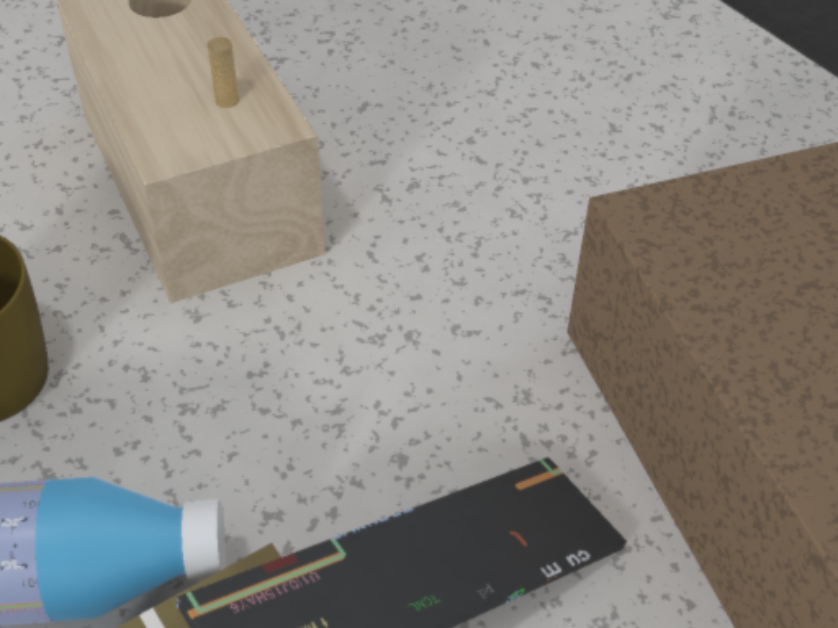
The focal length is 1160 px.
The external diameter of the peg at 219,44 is 1.1 cm.
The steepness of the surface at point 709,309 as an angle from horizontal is 0°.
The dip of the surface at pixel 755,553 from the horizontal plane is 90°.
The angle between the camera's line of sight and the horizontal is 47°.
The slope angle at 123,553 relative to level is 47°.
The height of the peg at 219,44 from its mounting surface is 3.1 cm.
